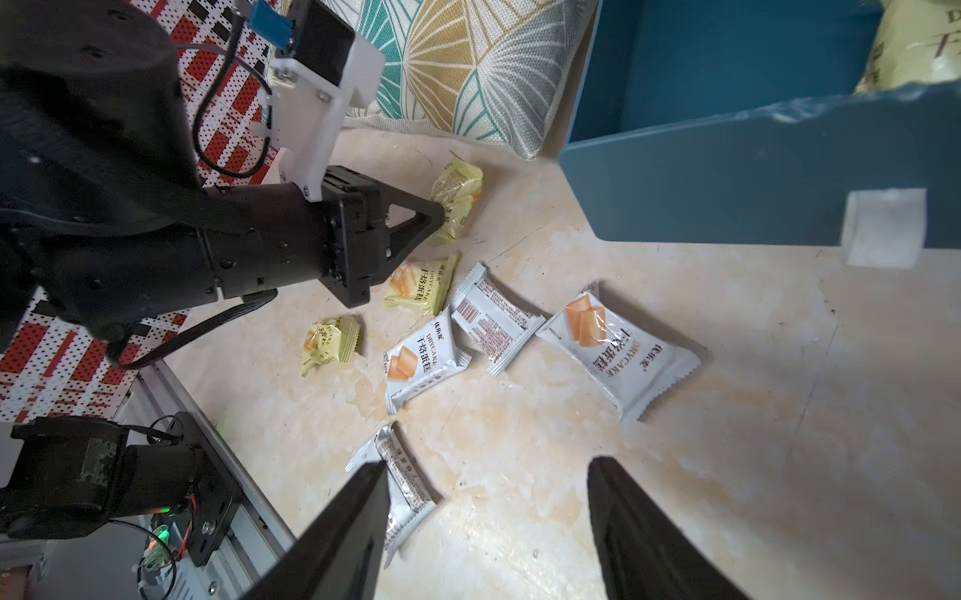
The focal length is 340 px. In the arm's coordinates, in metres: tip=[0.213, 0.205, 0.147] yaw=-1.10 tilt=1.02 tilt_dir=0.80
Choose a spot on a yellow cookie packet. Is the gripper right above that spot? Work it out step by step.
Yellow cookie packet: at (332, 336)
Going straight down, the gripper lands at: (591, 484)
Offset right in the image ≈ -0.226 m
Offset up in the image ≈ 0.118 m
Image right, in the arm's axes = (cos(yaw), sin(yaw)) = (cos(-1.10), sin(-1.10)) = (0.454, -0.891)
Image up, in the arm's axes = (-sin(yaw), cos(yaw)) = (0.891, 0.454)
Move = offset right × image right + offset up × image up = -0.226 × (0.454, -0.891) + 0.118 × (0.891, 0.454) = (0.003, 0.255) m
Goal = tip + move = (0.213, 0.205) + (0.003, 0.255) = (0.216, 0.460) m
Distance to move = √(0.003² + 0.255²) = 0.255 m
Lined up (within 0.02 m)? 0.255 ≥ 0.02, so no
